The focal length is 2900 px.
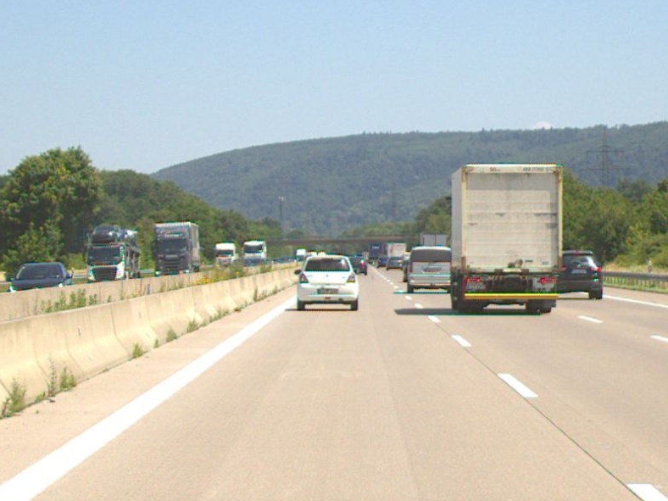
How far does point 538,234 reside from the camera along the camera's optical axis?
7276 centimetres

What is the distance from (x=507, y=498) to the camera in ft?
59.0

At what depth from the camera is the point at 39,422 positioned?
1000 inches

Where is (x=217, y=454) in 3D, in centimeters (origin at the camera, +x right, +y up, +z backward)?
(-87, -151, -2160)

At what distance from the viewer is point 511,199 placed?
7279 centimetres

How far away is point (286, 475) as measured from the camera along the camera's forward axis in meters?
19.7

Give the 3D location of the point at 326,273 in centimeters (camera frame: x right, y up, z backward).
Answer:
(-20, -62, -7736)

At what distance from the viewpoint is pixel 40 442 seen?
74.8ft

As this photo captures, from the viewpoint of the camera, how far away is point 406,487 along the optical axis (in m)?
18.6

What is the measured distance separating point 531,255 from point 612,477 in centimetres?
5333

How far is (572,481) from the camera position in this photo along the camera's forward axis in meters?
19.1

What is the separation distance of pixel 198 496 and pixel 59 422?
7600 mm

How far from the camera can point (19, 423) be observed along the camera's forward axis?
25375 mm

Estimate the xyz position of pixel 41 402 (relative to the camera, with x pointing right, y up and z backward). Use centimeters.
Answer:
(-277, -144, -2767)
